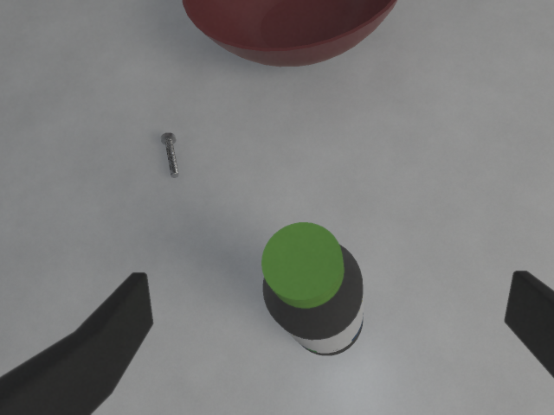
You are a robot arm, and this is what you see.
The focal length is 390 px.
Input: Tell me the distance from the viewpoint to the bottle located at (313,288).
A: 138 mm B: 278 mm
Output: A
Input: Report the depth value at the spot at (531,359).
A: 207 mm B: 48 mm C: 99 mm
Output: A
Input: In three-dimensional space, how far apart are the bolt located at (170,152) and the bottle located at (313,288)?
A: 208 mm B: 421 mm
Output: A
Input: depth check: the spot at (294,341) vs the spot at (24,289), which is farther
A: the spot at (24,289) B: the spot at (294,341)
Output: A
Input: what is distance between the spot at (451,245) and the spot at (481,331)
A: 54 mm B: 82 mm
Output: A
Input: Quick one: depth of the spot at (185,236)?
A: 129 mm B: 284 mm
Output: B
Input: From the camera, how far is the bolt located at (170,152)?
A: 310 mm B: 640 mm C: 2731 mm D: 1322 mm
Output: A
